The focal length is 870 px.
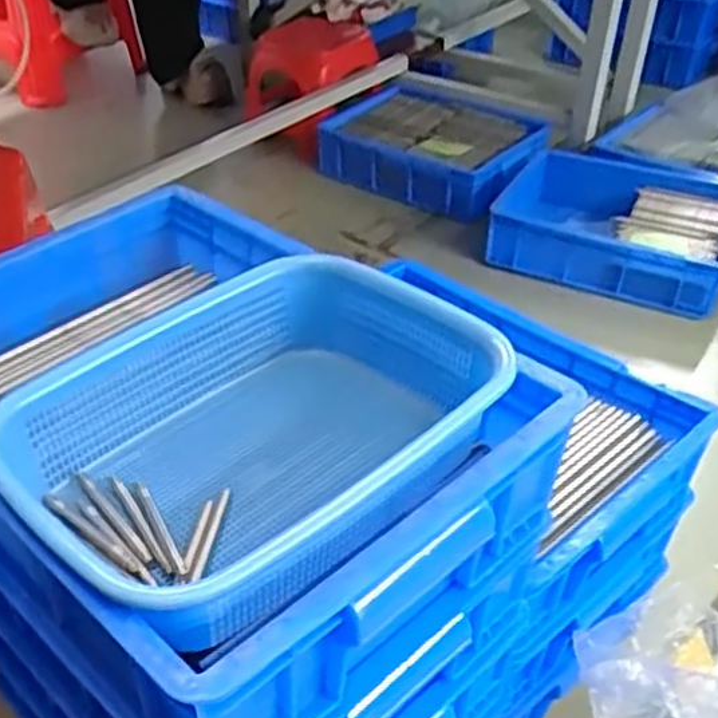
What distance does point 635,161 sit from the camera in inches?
69.14

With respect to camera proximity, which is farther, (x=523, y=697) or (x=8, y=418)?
(x=523, y=697)

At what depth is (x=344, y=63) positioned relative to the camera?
2.032 meters

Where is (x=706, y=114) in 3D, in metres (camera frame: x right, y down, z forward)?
(0.675, -0.470, 1.863)

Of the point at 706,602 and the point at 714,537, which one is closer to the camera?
the point at 706,602

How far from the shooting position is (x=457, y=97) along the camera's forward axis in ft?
6.811

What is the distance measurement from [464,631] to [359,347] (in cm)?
20.2

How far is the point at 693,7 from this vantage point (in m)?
2.324

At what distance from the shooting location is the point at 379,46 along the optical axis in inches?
85.16

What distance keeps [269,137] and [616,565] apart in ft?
4.202

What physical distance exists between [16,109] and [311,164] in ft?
2.474

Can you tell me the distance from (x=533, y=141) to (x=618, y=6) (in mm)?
290

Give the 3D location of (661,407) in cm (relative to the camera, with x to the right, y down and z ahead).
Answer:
(28.7, 5.1, 87.0)

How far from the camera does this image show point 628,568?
838 mm

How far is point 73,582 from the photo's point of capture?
39.1cm

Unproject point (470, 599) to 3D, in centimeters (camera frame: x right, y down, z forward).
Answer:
(7.0, 15.4, 54.8)

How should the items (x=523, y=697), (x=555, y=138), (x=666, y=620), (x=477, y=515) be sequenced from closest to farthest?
(x=477, y=515) < (x=523, y=697) < (x=666, y=620) < (x=555, y=138)

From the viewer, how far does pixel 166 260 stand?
71.8cm

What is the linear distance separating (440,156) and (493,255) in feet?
1.087

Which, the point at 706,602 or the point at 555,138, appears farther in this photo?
the point at 555,138

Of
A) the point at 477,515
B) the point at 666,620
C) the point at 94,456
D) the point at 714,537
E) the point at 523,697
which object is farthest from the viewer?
the point at 714,537

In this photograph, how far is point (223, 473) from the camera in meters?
0.532

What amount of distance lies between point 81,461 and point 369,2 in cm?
203.7
